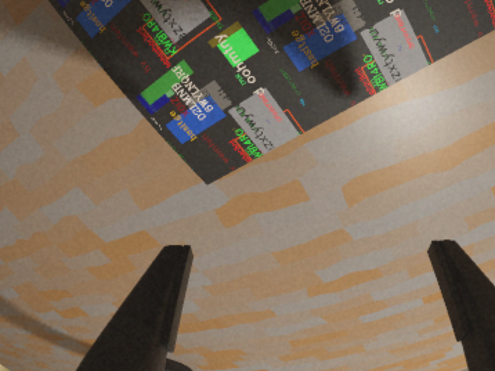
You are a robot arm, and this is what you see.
For the fingertips to be even with the point at x=31, y=303, the arm must advance 0.089 meters.
The point at x=31, y=303 lies to the gripper's left.
